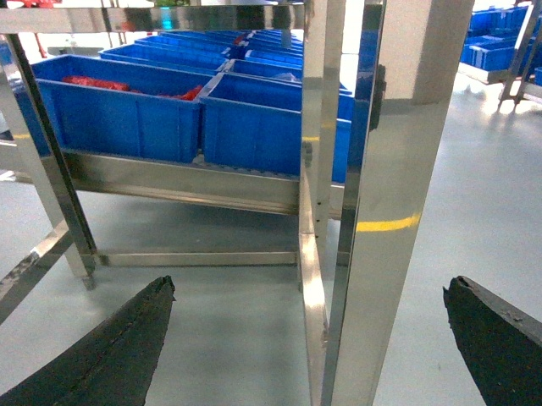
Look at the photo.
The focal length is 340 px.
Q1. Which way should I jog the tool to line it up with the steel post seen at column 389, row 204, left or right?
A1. right

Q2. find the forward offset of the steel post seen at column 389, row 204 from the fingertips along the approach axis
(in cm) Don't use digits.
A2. nine centimetres

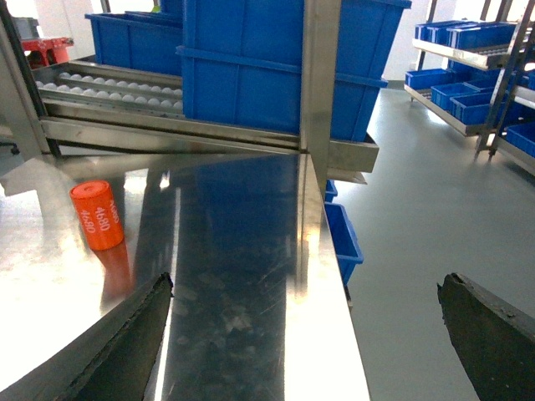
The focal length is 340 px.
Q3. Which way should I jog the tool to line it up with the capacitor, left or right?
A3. left

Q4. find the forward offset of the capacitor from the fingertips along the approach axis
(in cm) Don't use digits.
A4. twenty-eight centimetres

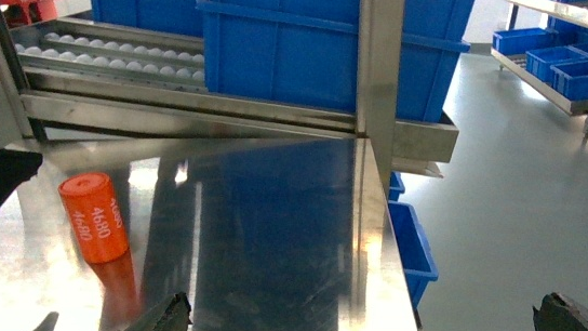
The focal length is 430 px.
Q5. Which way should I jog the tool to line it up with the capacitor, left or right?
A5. left

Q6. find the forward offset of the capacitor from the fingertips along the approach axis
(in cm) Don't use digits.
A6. twenty-eight centimetres

